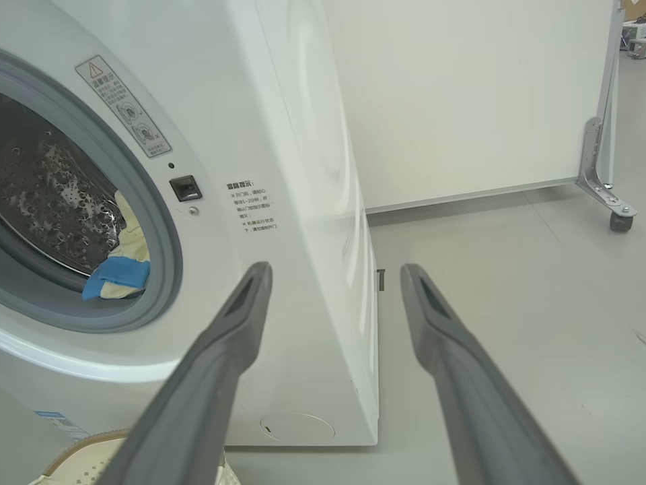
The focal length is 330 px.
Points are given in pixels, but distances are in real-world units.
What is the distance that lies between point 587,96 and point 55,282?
103.9cm

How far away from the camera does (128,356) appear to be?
1.364 feet

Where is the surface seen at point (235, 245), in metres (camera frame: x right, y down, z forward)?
(-0.073, 0.002, 0.273)

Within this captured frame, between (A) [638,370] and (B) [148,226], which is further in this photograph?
(A) [638,370]

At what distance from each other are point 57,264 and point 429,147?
747 millimetres

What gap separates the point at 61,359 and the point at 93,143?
336 millimetres

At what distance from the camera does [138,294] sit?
41.5cm

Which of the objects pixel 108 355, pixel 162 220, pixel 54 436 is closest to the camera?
pixel 162 220

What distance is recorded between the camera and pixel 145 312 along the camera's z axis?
360 millimetres

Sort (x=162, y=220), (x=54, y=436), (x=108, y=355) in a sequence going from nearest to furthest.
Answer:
(x=162, y=220) < (x=108, y=355) < (x=54, y=436)

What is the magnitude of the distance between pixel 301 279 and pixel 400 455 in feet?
1.160

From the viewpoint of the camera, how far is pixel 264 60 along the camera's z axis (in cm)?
22.0

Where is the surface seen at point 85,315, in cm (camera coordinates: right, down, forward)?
(-27.9, 8.6, 38.4)

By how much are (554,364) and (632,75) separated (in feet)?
5.468

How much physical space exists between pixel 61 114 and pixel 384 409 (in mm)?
549

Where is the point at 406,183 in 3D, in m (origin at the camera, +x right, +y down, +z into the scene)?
(0.208, -0.149, 0.841)

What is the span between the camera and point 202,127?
0.218 metres

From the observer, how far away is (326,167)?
36.8cm

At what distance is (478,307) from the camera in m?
0.657

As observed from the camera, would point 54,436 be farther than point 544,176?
No

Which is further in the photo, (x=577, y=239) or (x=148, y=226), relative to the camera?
(x=577, y=239)

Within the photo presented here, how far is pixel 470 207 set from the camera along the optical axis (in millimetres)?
929

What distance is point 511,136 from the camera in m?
0.766
